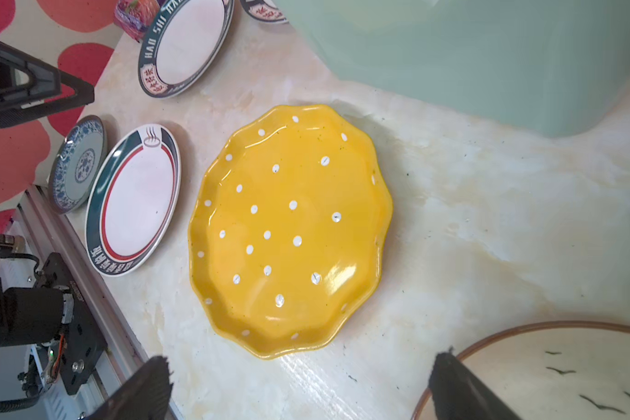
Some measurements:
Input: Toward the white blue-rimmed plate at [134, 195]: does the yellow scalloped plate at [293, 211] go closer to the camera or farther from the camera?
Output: Farther.
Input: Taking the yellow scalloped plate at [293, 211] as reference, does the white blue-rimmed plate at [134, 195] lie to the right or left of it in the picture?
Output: Left.
